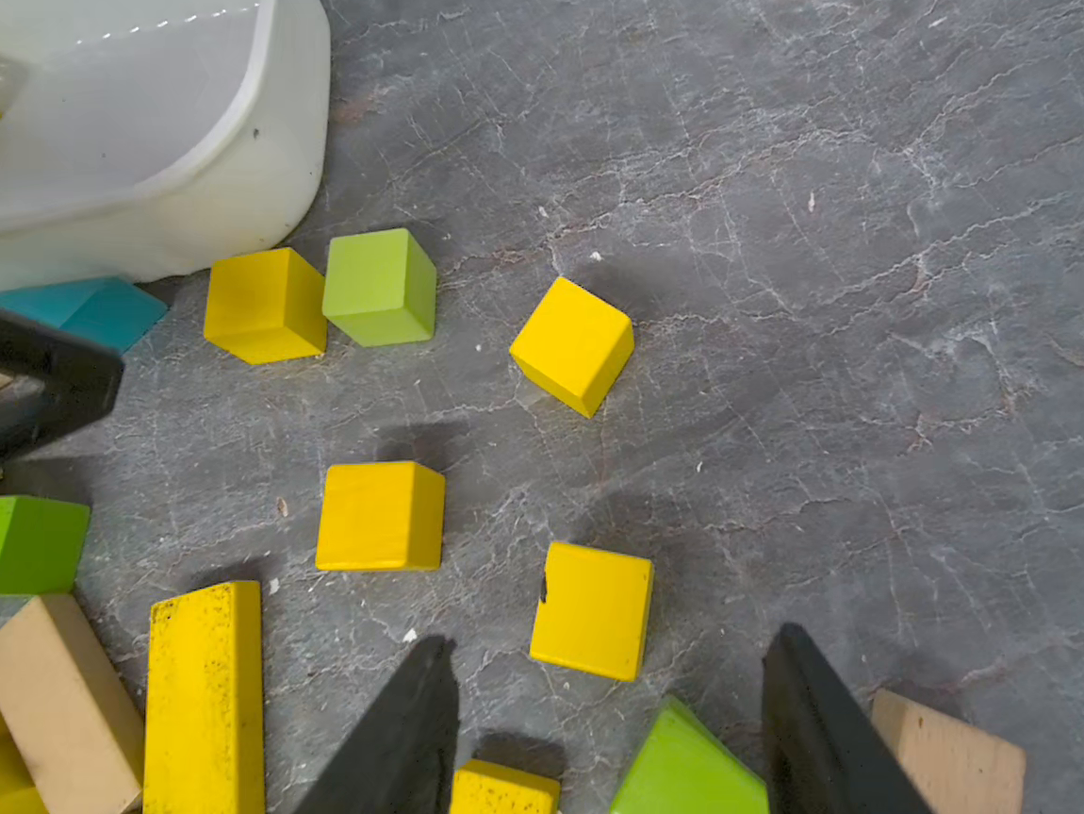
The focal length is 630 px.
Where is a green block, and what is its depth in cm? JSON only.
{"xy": [381, 269], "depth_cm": 22.9}
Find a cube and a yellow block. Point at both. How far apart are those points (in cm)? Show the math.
Cube: pixel (381, 505), depth ≈ 19.9 cm
Yellow block: pixel (205, 706), depth ≈ 19.7 cm
Gap in the image plane ≈ 8.0 cm
Depth gap = 19.9 − 19.7 = 0.2 cm
Total distance = √(gap in the image plane² + depth gap²) = √(8.0² + 0.2²) = 8.0 cm
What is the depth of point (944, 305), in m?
0.230
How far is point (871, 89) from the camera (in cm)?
26.7
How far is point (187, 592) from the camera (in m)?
0.226
